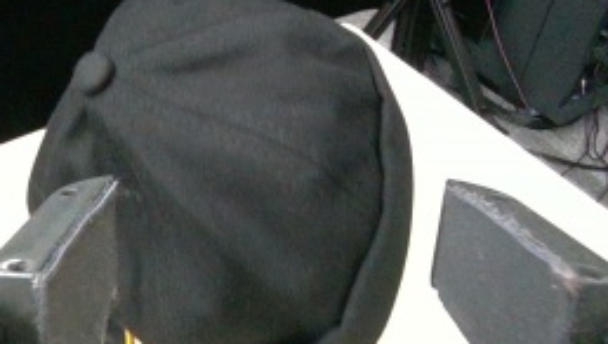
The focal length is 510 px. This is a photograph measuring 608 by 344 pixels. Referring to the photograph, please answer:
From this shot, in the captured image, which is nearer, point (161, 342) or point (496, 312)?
point (496, 312)

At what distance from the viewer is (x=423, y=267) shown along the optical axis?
1.393 ft

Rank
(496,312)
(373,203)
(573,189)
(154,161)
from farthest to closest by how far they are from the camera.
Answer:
(573,189) > (373,203) > (154,161) > (496,312)

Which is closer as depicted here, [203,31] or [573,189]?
[203,31]

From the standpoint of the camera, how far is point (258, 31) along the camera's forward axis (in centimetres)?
19.1

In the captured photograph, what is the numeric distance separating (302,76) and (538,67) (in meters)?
1.393

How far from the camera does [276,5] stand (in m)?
0.204

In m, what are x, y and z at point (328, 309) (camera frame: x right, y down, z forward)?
(0.008, 0.049, 0.184)

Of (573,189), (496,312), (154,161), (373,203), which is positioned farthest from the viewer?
(573,189)

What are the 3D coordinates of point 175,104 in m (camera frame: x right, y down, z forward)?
(-0.045, -0.024, 0.176)

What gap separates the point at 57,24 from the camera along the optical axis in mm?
1051

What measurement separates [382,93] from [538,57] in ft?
4.422

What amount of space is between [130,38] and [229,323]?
112mm

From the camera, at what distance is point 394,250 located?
0.199 m

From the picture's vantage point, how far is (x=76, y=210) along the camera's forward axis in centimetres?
8.0

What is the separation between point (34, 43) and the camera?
3.441 ft

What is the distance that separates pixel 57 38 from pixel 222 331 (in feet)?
3.570

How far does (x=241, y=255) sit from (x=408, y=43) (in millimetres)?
1488

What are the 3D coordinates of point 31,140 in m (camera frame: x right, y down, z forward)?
(-0.294, -0.035, 0.517)

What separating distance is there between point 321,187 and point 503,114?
1493 mm

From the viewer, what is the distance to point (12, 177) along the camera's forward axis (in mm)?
480

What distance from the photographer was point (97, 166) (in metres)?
0.185

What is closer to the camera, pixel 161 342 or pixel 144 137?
pixel 144 137
